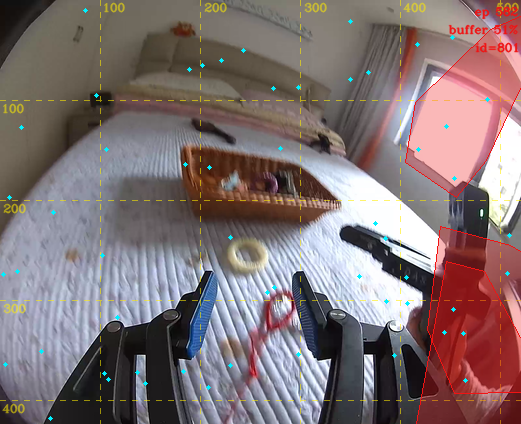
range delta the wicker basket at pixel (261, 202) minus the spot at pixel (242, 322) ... 88 mm
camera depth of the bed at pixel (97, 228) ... 204 mm
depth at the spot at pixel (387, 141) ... 1694 mm
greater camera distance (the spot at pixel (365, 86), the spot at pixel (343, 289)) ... the spot at pixel (365, 86)
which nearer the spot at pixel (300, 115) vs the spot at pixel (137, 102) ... the spot at pixel (137, 102)
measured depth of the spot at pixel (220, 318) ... 180 mm
